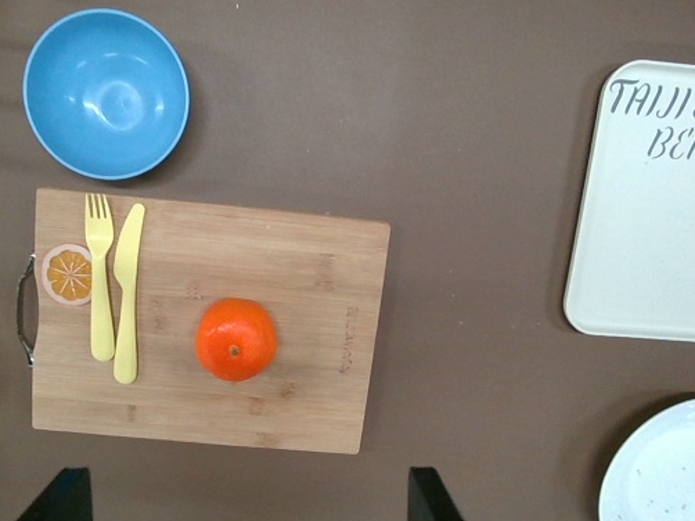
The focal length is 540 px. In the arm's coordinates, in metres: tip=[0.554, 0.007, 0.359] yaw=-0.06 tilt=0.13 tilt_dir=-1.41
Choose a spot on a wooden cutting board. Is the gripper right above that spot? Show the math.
Wooden cutting board: pixel (313, 266)
Going straight down, the gripper lands at: (263, 261)
Offset right in the picture ≈ 0.047 m
Offset up in the picture ≈ -0.006 m
Picture right, in the arm's axes = (cos(yaw), sin(yaw)) = (cos(-0.06), sin(-0.06)) = (0.998, -0.060)
Picture up, in the arm's axes = (-sin(yaw), cos(yaw)) = (0.060, 0.998)
Move = offset right × picture right + offset up × picture up = 0.047 × (0.998, -0.060) + (-0.006) × (0.060, 0.998) = (0.047, -0.009) m
Target = tip + move = (0.554, 0.007) + (0.047, -0.009) = (0.601, -0.002) m
Distance to move = √(0.047² + (-0.009)²) = 0.048 m
Lined up (within 0.02 m)? 0.048 ≥ 0.02, so no
